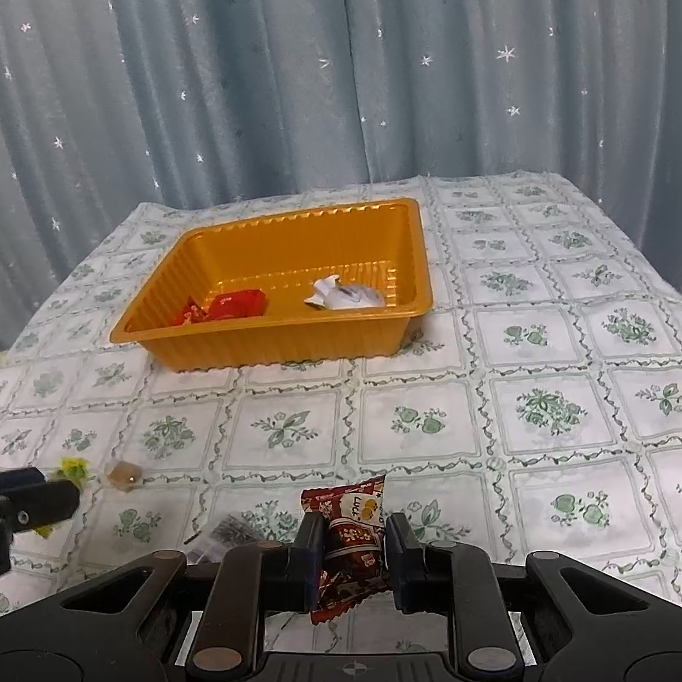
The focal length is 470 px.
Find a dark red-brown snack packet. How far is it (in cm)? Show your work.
Location: (352, 537)
Edge pixels: (342, 486), (352, 608)
Apparent size = √((352 - 342)² + (608 - 486)²) = 122 px
Physical size ≈ 3.8 cm
Depth = focal length · physical size / apparent size = 470 · 3.8 / 122 = 14.6 cm
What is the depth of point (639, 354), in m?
0.348
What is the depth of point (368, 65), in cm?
59.2
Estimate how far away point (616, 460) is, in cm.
28.4
